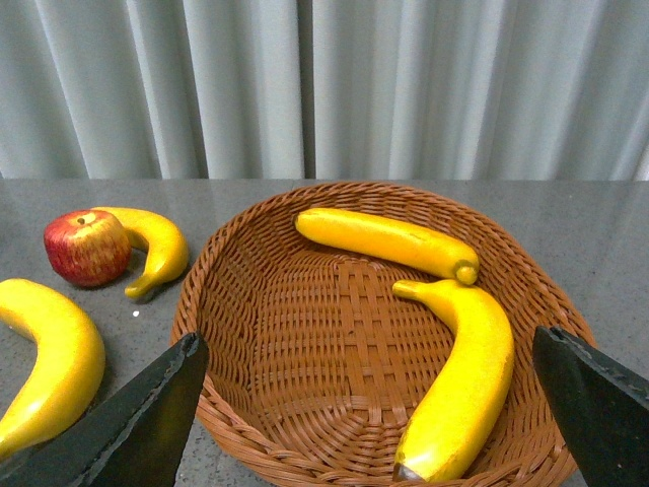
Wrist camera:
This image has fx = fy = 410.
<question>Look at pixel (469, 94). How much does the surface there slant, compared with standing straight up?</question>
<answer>about 4 deg</answer>
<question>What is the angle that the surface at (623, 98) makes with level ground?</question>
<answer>about 88 deg</answer>
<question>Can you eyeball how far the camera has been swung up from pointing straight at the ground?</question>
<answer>about 61 deg</answer>
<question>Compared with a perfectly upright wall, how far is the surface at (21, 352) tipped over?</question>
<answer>about 90 deg</answer>
